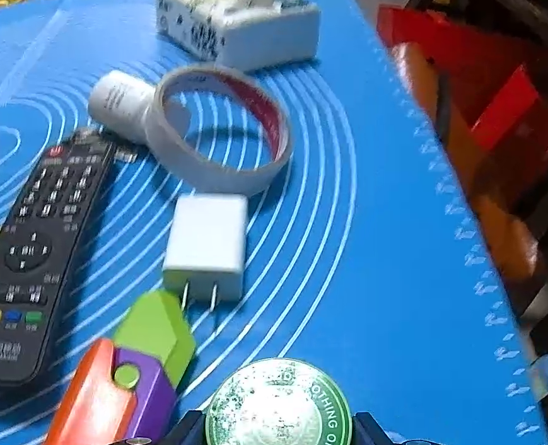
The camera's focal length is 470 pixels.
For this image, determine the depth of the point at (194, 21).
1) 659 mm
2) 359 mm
2
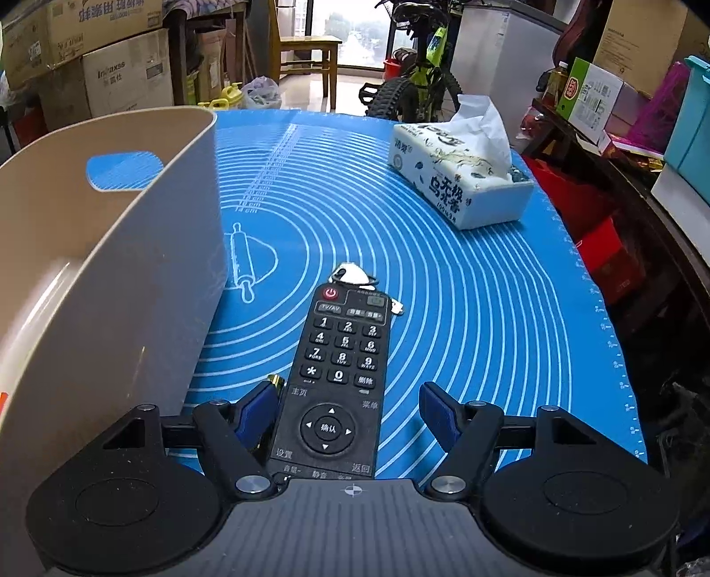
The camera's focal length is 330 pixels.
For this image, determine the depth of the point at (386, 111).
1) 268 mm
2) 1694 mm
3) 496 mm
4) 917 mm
3
